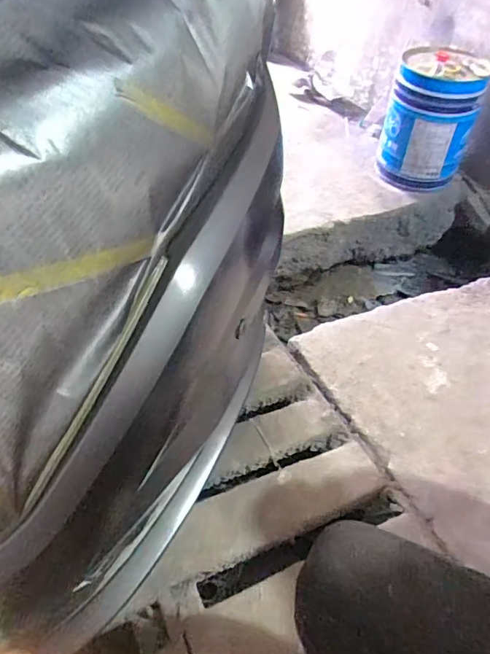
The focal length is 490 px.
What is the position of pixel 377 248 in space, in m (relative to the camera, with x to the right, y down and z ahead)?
(0.451, -0.264, 1.668)

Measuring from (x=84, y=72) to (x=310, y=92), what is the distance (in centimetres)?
222.5

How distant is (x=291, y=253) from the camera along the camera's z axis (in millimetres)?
1508

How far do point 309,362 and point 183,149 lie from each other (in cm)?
75.0

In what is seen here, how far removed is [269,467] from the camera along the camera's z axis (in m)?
0.921

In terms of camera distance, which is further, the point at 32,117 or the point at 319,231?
the point at 319,231

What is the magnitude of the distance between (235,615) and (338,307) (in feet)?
3.395

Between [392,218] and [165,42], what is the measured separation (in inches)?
54.86

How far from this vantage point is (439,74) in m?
1.475

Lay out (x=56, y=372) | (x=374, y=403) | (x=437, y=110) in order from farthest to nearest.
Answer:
(x=437, y=110), (x=374, y=403), (x=56, y=372)

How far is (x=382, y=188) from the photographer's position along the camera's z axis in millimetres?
1701

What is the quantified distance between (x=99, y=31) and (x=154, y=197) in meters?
0.106

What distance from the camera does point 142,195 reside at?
0.351 metres

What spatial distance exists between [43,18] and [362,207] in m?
1.406

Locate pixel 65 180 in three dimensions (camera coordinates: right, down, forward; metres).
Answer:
(-0.105, -0.086, 0.292)

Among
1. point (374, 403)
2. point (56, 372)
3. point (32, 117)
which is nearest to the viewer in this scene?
point (32, 117)

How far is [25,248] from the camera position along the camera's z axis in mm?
284

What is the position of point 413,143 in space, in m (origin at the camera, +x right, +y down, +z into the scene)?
(0.536, -0.584, 1.568)

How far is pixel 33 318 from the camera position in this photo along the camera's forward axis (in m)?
0.294

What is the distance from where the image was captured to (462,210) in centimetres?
169.9

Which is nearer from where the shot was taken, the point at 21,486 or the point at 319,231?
the point at 21,486

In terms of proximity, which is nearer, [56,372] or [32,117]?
[32,117]

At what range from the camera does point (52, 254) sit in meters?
0.298
